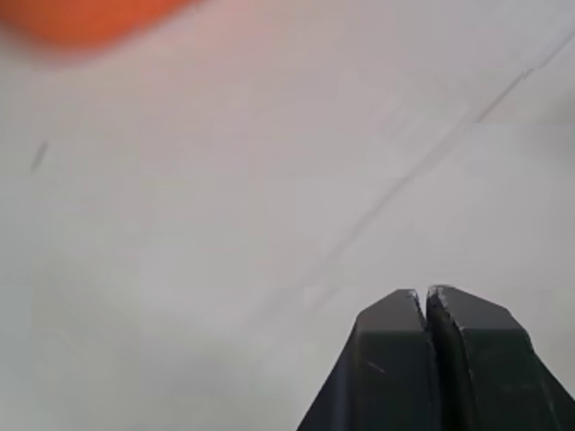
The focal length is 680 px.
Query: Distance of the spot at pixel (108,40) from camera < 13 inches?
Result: no
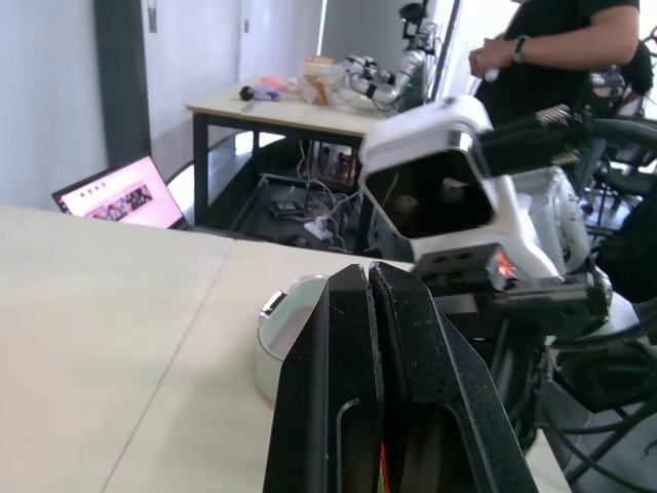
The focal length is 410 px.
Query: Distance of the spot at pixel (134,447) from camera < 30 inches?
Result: yes
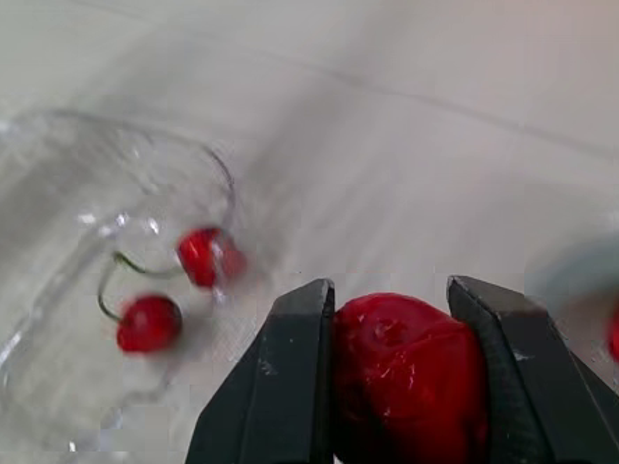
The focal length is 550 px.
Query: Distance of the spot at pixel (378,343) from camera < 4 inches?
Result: yes
